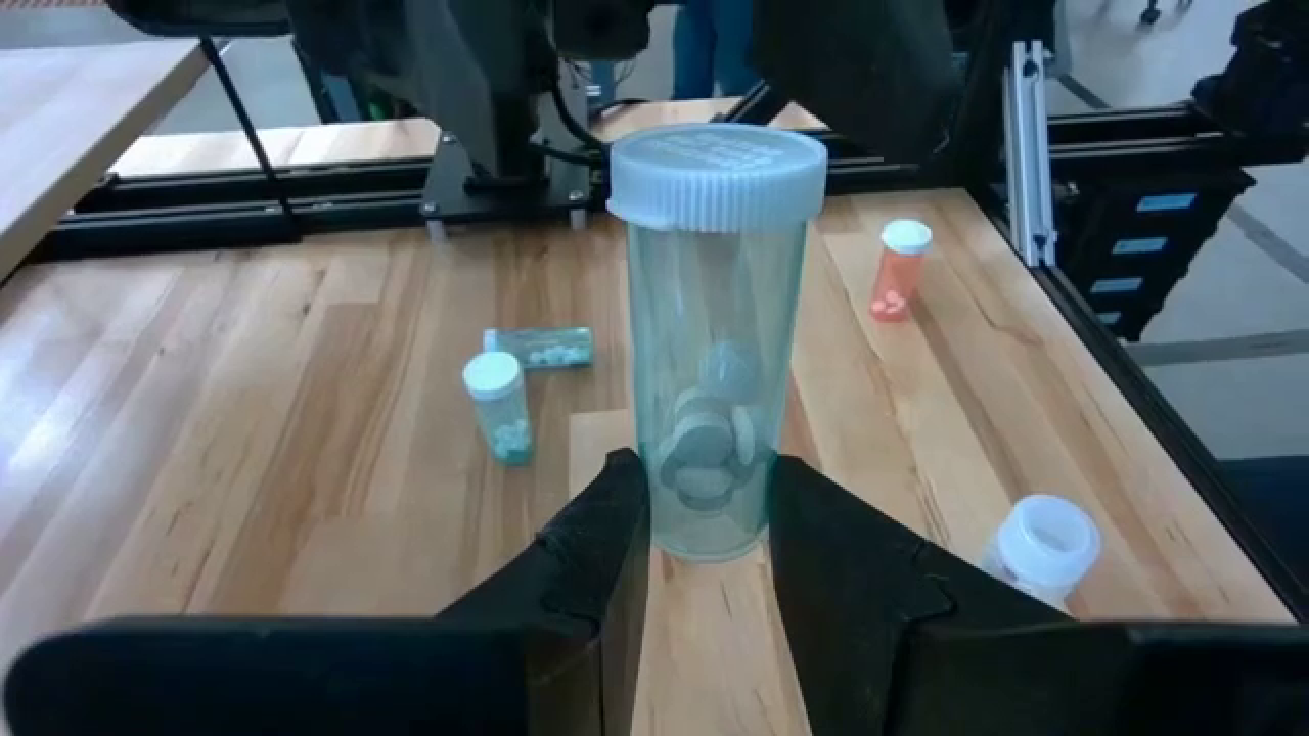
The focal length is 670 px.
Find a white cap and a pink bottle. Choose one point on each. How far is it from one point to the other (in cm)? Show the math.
White cap: at (706, 176), depth ≈ 7.7 cm
Pink bottle: at (907, 236), depth ≈ 38.7 cm
Gap across the image ≈ 15.1 cm
Depth gap = 38.7 − 7.7 = 31.0 cm
Straight-line distance = √(gap across the image² + depth gap²) = √(15.1² + 31.0²) = 34.5 cm
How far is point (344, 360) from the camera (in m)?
0.414
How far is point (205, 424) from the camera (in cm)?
38.1
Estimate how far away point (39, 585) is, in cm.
31.4
